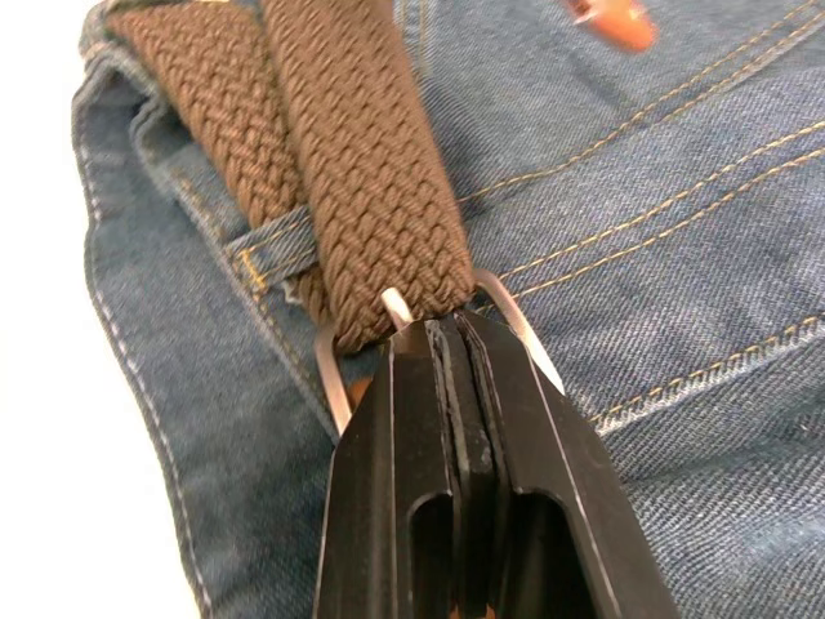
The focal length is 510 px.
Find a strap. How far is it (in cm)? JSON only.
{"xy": [322, 119], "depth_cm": 10.8}
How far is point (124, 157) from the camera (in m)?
0.138
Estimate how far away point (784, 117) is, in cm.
12.2
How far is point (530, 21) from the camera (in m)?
0.158
